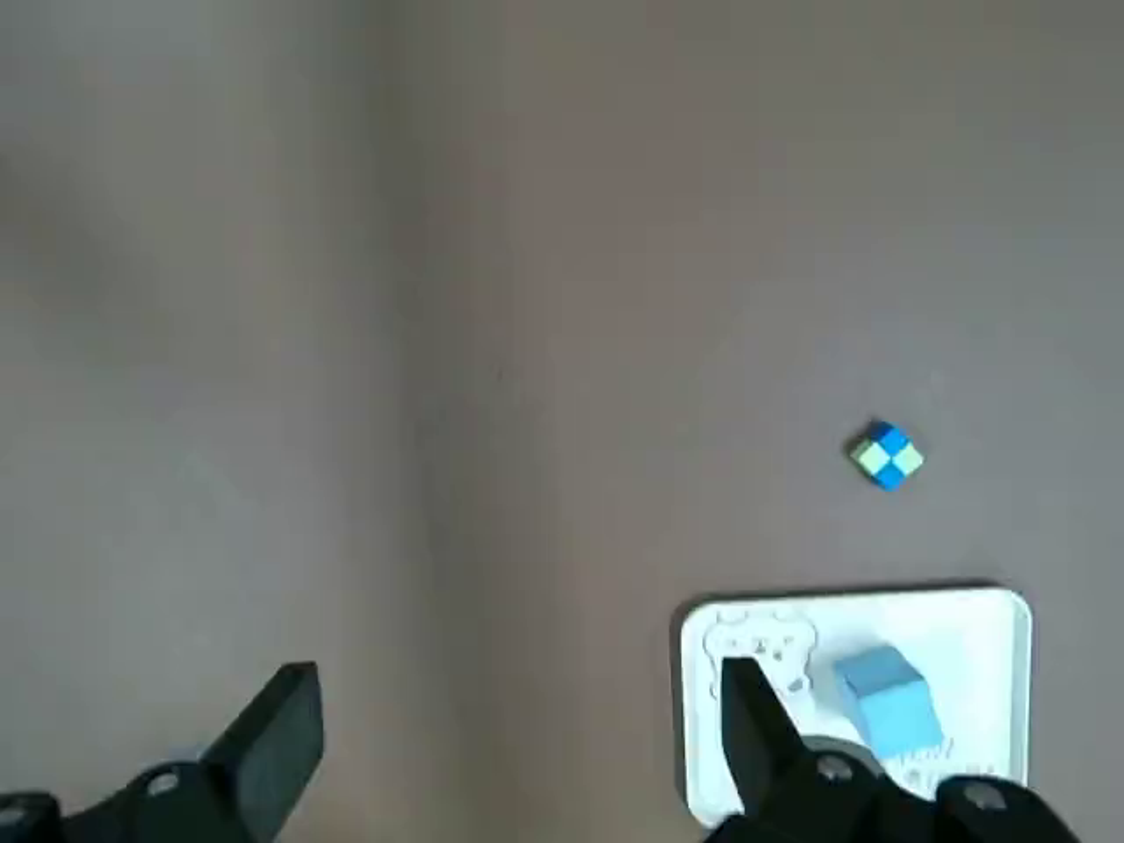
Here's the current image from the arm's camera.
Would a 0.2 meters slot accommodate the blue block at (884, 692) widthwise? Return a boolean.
true

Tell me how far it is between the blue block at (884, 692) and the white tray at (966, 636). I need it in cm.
~11.8 centimeters

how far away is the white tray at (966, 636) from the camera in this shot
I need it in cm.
~60.4 centimeters

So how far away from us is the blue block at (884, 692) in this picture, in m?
~0.549 meters

